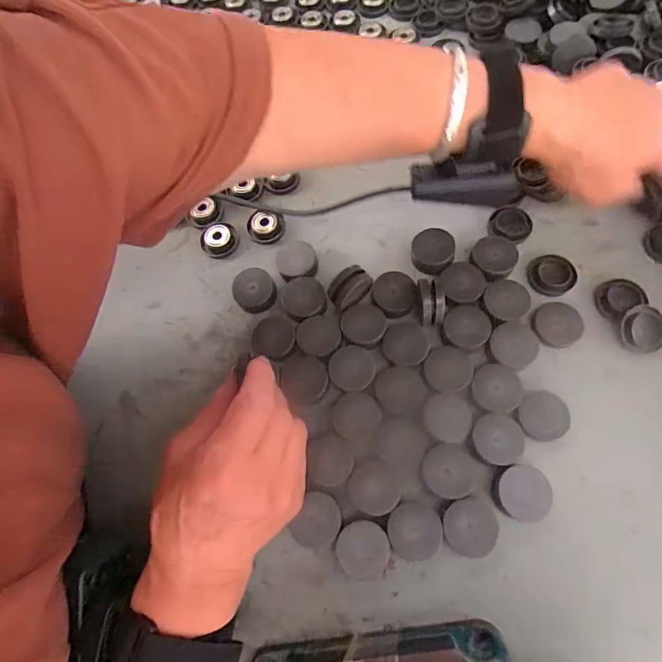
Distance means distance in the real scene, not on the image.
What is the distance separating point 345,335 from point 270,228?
121 mm

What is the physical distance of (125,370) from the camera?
13.32 inches

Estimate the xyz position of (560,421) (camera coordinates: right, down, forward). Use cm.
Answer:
(14.9, 5.9, 27.7)

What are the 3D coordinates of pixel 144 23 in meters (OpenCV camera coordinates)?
(-0.080, -0.131, 0.182)

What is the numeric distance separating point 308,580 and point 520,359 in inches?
8.03

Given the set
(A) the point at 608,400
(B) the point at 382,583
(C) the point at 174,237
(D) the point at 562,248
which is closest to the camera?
(B) the point at 382,583

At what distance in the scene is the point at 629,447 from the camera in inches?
11.21

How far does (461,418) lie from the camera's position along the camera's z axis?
28.2 centimetres

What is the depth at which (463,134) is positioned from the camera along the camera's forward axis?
0.250 m

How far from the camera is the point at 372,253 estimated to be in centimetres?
34.9

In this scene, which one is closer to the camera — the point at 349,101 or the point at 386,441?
the point at 349,101

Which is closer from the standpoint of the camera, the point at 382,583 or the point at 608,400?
the point at 382,583

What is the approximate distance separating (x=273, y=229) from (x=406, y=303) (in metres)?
0.131

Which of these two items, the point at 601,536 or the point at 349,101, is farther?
the point at 601,536

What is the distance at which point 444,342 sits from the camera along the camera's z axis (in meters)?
0.305

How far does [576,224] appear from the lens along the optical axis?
337mm

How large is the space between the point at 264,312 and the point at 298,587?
192 mm

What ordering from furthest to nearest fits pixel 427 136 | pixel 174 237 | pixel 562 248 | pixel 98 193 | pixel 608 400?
pixel 174 237 → pixel 562 248 → pixel 608 400 → pixel 427 136 → pixel 98 193

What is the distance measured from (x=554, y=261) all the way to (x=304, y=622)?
0.306 meters

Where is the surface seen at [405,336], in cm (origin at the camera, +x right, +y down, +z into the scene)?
(5.4, 0.4, 31.0)

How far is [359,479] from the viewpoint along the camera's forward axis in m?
0.275

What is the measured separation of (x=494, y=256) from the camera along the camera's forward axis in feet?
1.073

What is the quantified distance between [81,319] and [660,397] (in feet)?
1.239
